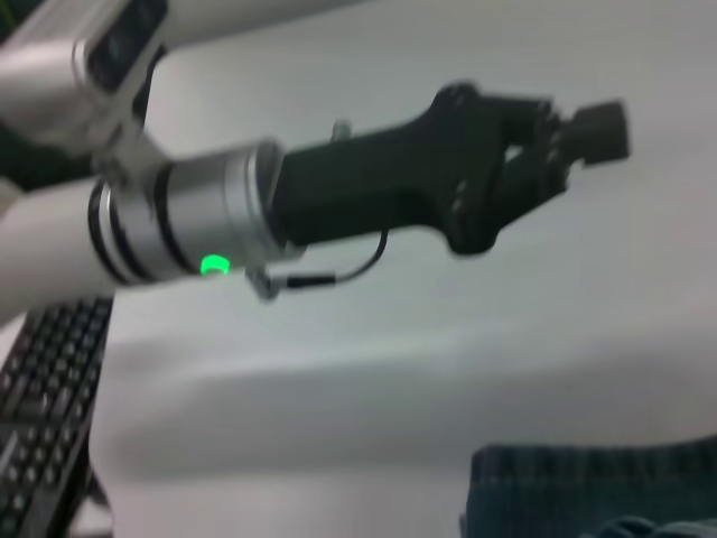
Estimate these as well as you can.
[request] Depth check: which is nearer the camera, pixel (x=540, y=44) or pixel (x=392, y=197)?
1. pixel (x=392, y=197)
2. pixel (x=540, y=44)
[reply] 1
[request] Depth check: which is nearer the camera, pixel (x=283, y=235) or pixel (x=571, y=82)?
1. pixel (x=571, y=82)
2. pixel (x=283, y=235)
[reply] 2
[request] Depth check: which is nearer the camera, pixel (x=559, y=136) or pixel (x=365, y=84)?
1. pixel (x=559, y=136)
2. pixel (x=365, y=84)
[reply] 1
